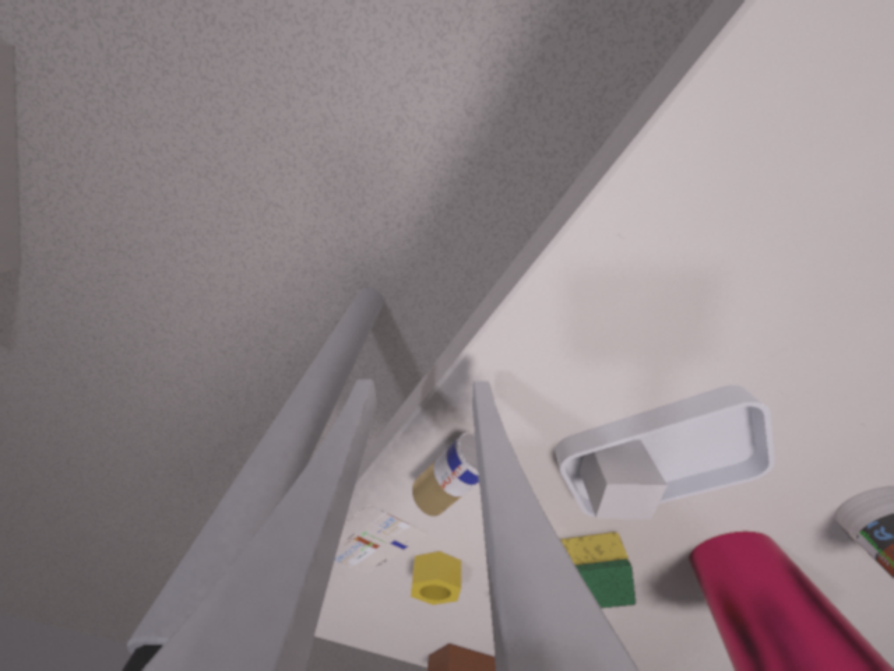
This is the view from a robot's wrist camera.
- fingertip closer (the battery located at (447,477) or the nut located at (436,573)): battery
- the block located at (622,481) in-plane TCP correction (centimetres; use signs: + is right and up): [10.0, -5.2]
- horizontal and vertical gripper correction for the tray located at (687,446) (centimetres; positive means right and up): [15.1, -5.6]
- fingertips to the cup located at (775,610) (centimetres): 25.2
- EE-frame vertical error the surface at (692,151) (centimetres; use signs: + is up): 9.5
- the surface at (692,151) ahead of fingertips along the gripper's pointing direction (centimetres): 2.2
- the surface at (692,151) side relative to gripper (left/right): right
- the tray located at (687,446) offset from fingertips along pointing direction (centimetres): 2.0
